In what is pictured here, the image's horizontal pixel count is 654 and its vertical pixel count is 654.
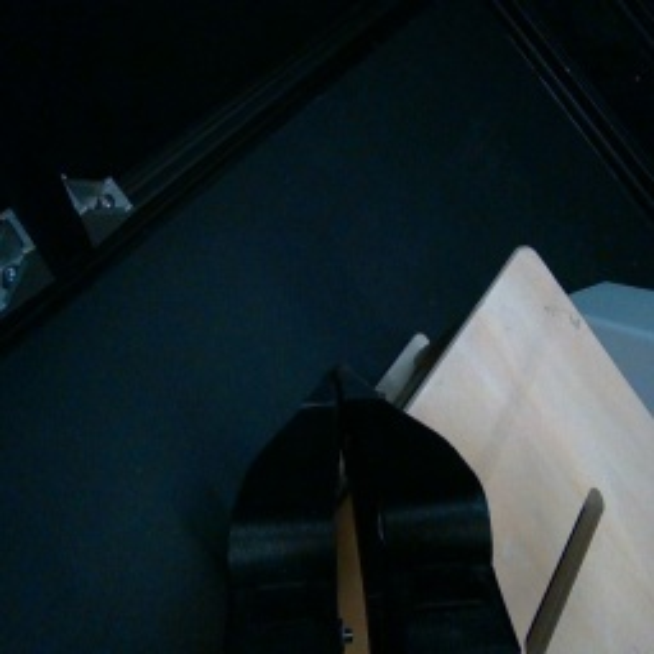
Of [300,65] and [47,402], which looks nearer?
[47,402]

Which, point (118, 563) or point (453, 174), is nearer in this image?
point (118, 563)

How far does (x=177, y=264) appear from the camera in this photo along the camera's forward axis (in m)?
0.24

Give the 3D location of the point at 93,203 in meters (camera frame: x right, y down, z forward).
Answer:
(-0.121, -0.049, 0.205)

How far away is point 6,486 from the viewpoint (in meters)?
0.20

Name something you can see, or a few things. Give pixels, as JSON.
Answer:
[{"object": "box", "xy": [524, 461]}]

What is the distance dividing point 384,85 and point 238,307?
0.18 m

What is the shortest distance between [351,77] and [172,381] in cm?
21.8

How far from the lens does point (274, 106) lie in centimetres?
28.2

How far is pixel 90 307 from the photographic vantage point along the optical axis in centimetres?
22.3

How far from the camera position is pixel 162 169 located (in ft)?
0.79

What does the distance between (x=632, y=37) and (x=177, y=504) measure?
1.793 feet

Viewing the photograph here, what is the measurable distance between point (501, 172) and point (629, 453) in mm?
227

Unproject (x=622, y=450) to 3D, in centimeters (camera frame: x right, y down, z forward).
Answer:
(11.6, 3.6, 15.7)

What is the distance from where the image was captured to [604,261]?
1.142 feet

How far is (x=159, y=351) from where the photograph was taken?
22.8 cm

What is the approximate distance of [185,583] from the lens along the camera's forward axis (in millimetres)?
207

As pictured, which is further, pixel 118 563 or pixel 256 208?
pixel 256 208
